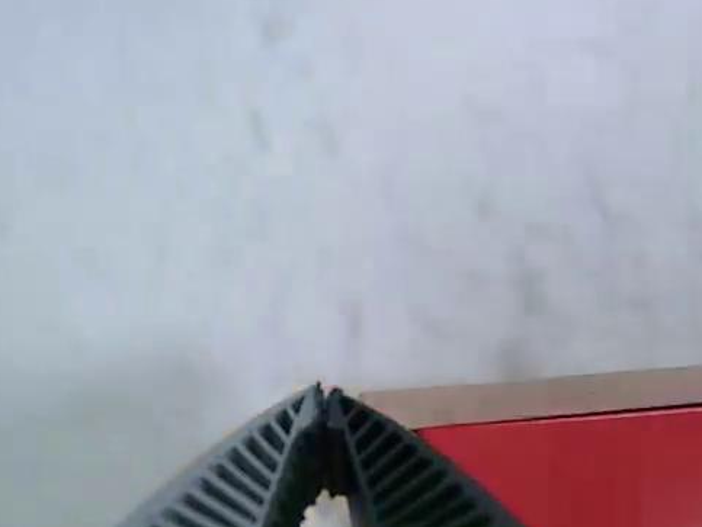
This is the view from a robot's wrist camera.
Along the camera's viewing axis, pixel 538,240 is 169 mm out.
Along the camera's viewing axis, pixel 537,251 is 168 mm out.
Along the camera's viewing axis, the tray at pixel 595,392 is 151 mm out.
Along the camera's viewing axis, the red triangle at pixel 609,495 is 144 mm out.
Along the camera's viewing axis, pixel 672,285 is 169 mm out.
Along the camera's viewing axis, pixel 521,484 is 143 mm out.
